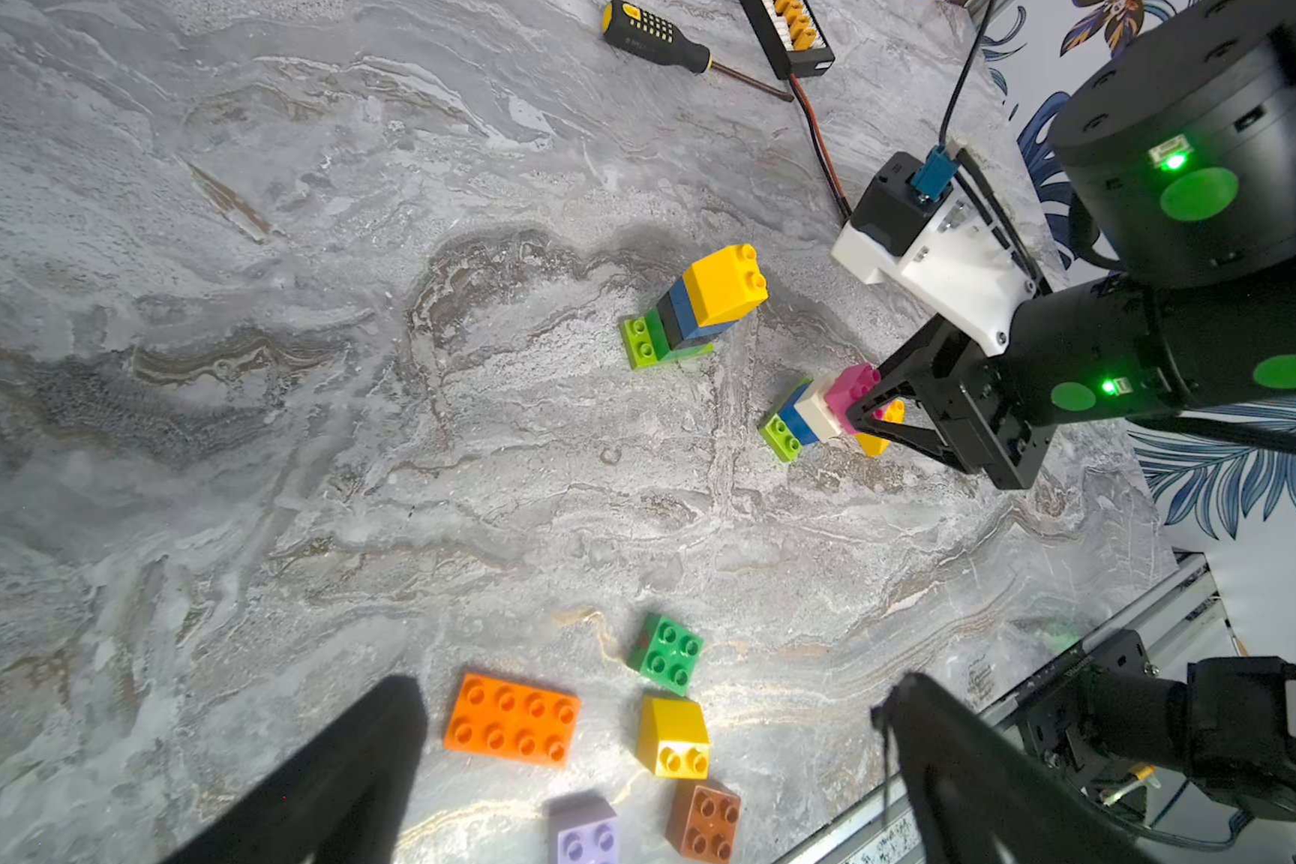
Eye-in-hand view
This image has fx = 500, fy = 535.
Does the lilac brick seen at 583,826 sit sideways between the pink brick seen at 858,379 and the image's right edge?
no
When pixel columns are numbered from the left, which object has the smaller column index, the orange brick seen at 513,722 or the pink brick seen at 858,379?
the orange brick
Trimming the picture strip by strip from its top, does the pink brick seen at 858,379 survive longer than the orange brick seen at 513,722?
no
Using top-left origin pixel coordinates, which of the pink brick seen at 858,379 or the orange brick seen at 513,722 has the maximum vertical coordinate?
the orange brick
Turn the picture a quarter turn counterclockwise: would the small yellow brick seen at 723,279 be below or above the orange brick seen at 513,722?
above
